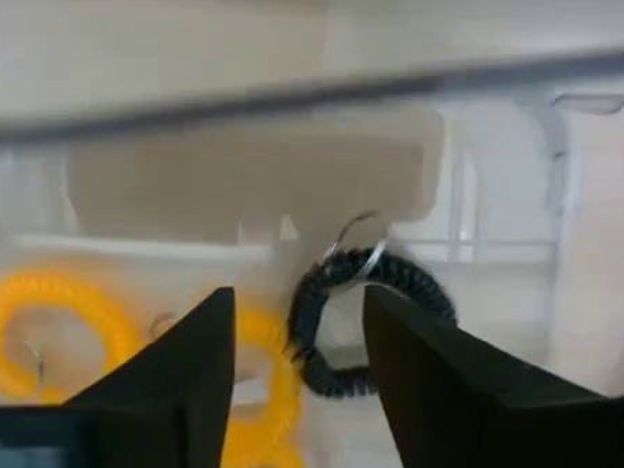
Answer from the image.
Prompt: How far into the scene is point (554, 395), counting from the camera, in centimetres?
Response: 6.1 centimetres or so.

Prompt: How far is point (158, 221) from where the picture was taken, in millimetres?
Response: Somewhere near 132 millimetres.

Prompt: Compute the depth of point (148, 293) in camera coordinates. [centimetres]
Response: The camera is 13.9 centimetres from point (148, 293).

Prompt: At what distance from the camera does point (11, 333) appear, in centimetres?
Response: Roughly 13.6 centimetres from the viewpoint.

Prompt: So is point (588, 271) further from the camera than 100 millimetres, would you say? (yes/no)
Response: yes

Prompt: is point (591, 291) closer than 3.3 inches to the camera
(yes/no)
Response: no

